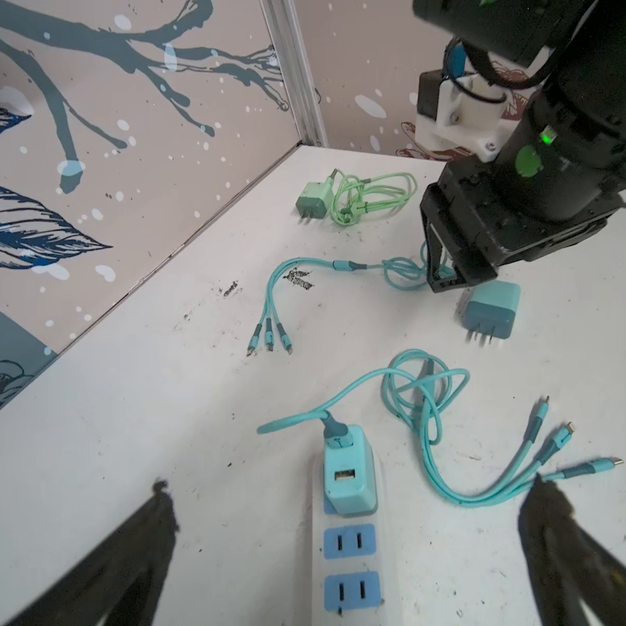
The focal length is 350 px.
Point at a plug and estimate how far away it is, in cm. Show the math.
Position in the image: (489, 316)
Opposite edges: (484, 333), (499, 280)
Apparent size = √((499 - 484)² + (333 - 280)²) = 55 px
Real size ≈ 4.9 cm
Depth = focal length · real size / apparent size = 350 · 4.9 / 55 = 31.2 cm
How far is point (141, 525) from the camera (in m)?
0.081
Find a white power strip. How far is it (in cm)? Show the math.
Position in the image: (353, 585)
Opposite edges: (312, 538), (392, 538)
Apparent size = 392 - 312 = 80 px
Real size ≈ 5.2 cm
Depth = focal length · real size / apparent size = 350 · 5.2 / 80 = 22.8 cm
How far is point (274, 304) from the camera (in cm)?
42.2
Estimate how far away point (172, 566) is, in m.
0.265
